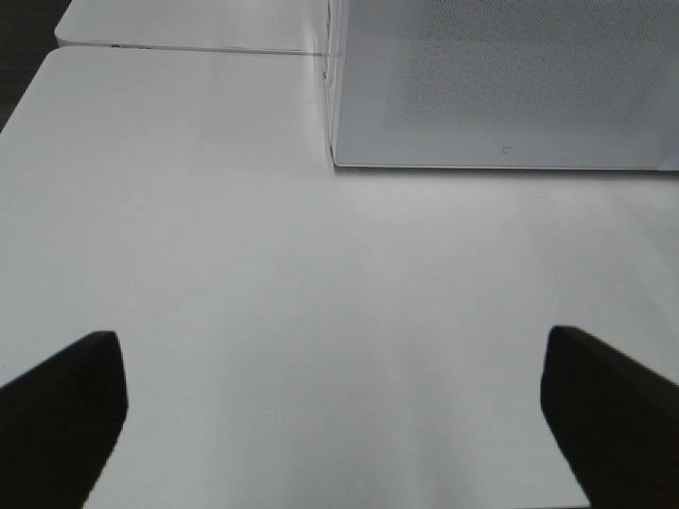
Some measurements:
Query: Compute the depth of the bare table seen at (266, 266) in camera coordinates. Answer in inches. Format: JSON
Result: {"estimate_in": 17.7}
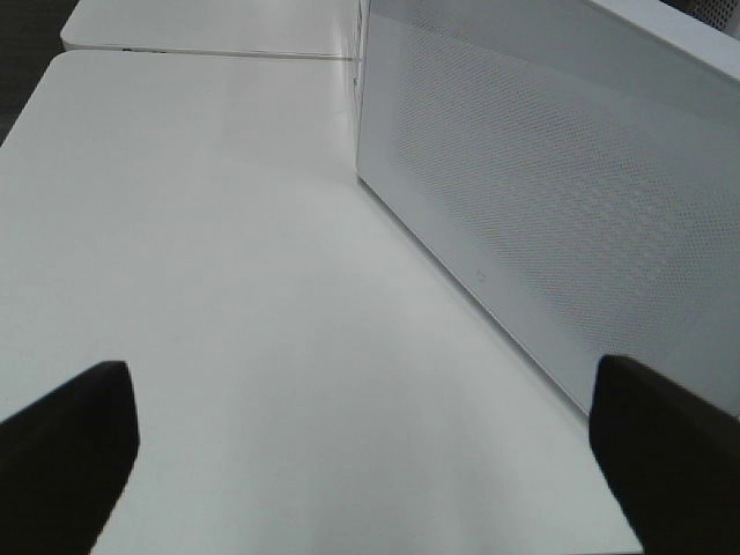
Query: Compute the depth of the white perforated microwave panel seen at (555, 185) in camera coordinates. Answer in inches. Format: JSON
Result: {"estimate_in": 13.0}
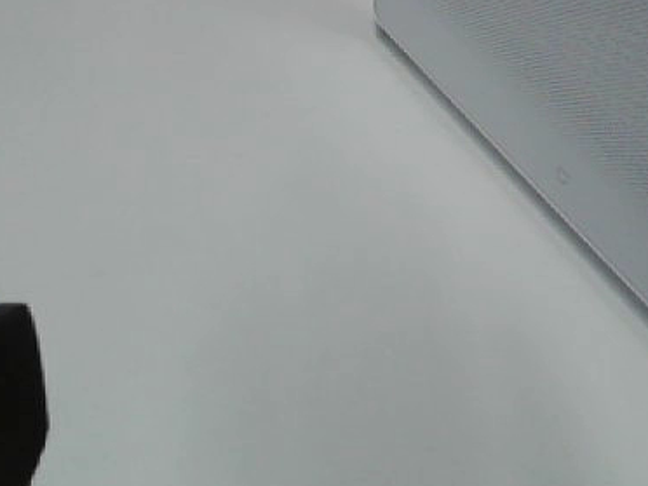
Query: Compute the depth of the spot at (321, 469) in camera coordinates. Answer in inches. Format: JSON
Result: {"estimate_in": 14.5}
